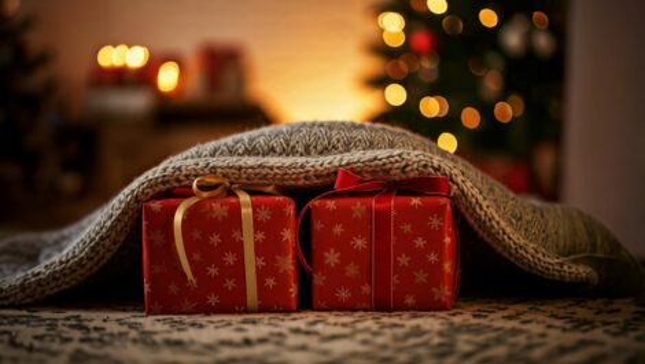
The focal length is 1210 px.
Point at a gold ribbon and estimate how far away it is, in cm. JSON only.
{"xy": [246, 227], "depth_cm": 112.6}
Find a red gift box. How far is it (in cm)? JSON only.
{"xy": [218, 256], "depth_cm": 113.2}
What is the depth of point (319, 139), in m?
1.199
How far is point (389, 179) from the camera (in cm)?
113.9
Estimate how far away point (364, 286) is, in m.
1.139
